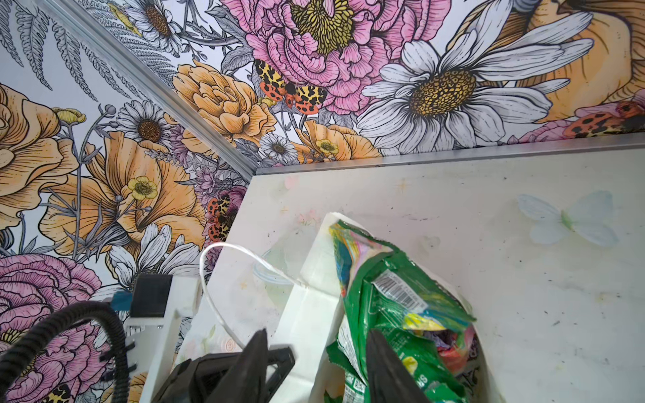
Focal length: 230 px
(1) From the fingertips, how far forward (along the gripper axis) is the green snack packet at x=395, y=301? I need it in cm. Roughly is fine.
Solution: 5 cm
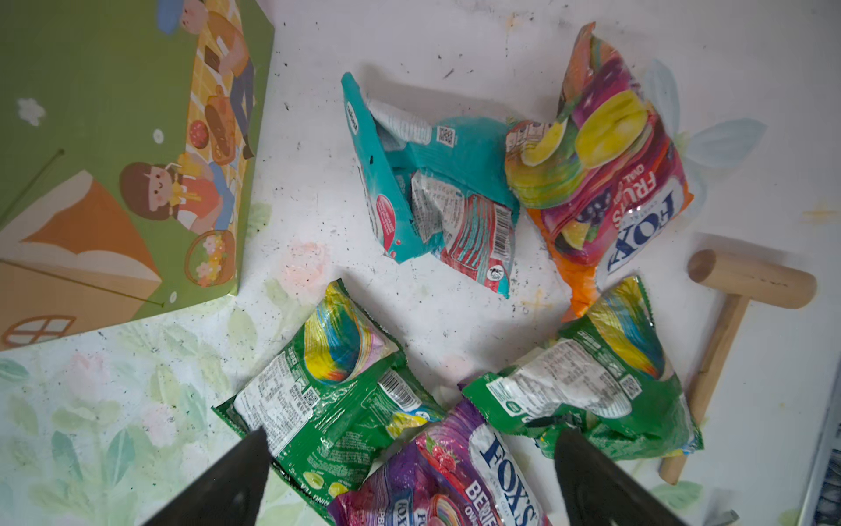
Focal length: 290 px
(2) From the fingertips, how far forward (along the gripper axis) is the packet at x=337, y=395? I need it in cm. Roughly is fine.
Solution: 9 cm
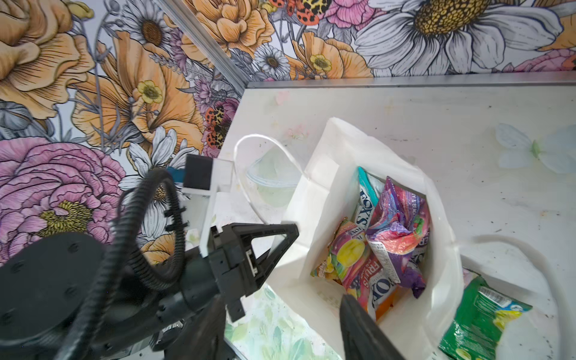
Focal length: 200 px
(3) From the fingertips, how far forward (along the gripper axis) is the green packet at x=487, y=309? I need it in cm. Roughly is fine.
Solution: 13 cm
